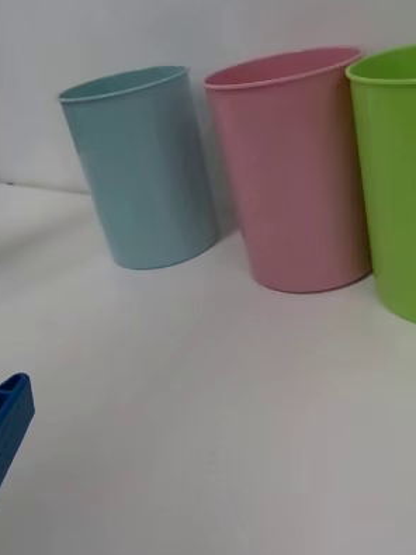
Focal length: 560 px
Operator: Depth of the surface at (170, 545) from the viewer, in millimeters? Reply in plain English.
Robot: In this image, the depth of the surface at (170, 545) is roughly 364 mm.
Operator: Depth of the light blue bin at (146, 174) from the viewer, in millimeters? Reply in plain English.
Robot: In this image, the depth of the light blue bin at (146, 174) is roughly 611 mm.
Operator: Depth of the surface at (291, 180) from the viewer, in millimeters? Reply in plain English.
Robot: In this image, the depth of the surface at (291, 180) is roughly 489 mm.
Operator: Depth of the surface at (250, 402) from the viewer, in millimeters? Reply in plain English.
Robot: In this image, the depth of the surface at (250, 402) is roughly 451 mm.
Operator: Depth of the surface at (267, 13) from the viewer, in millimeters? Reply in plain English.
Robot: In this image, the depth of the surface at (267, 13) is roughly 564 mm.
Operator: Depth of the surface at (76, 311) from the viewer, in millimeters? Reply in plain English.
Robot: In this image, the depth of the surface at (76, 311) is roughly 633 mm.
